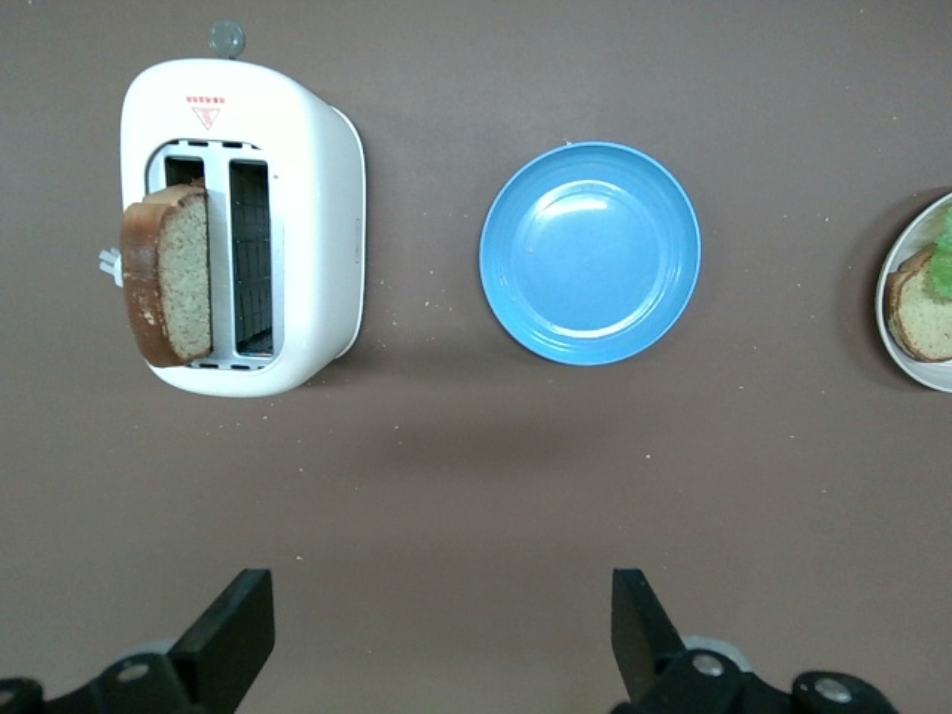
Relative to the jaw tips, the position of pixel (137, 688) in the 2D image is lower.
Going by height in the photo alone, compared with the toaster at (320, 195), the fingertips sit lower.
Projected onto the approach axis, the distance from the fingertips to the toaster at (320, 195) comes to 23.4 cm.
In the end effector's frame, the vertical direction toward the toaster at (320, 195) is up.
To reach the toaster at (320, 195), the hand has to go left.
